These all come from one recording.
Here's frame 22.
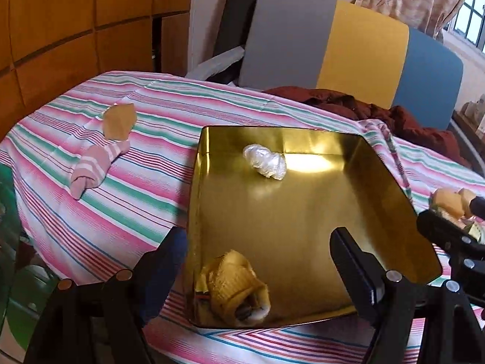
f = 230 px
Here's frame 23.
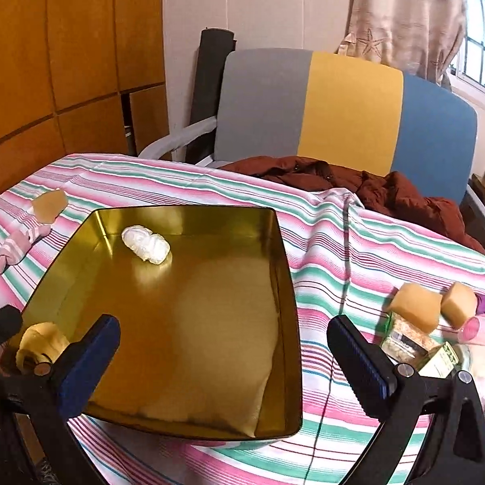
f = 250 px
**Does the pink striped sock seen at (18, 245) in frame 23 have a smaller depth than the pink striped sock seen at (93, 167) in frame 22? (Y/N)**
N

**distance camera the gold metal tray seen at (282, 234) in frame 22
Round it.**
26 centimetres

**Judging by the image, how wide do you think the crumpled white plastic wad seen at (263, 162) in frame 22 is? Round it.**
4 centimetres

